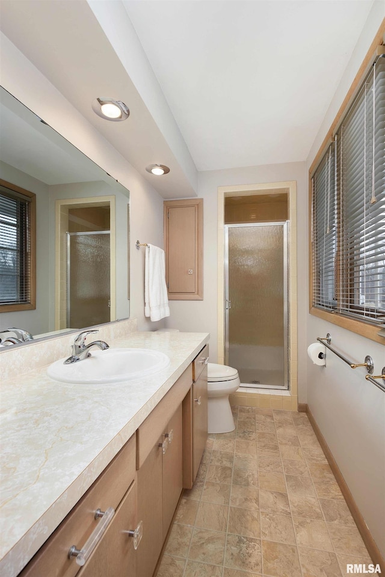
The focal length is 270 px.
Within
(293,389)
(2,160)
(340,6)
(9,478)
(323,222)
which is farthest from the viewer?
(293,389)

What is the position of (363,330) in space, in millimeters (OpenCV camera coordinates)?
(750, 184, 1193)

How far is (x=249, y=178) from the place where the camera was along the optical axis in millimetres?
2723

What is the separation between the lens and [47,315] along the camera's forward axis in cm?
120

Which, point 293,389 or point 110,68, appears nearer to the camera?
point 110,68

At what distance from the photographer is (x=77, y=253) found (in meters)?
1.41

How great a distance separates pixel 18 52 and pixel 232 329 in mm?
2512

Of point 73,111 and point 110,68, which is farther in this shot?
point 73,111

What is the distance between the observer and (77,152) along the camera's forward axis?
4.55ft

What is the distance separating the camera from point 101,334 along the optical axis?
1.59m

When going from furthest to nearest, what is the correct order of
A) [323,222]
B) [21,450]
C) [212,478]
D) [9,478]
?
[323,222]
[212,478]
[21,450]
[9,478]

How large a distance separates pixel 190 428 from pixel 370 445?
816 millimetres

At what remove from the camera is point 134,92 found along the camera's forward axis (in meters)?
1.25

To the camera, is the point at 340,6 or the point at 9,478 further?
the point at 340,6

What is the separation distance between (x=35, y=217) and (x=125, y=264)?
806mm

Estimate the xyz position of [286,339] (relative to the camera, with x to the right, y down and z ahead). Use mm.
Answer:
(937, 509, 2717)

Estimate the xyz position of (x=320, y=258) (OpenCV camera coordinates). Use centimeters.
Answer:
(100, -24, 211)

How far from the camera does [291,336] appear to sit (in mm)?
2615

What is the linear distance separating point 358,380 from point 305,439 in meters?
1.04

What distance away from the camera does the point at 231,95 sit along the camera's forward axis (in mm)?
1717

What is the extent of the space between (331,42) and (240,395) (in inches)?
104

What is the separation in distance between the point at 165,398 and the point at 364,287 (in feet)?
3.17

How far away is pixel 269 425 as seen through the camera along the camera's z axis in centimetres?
229
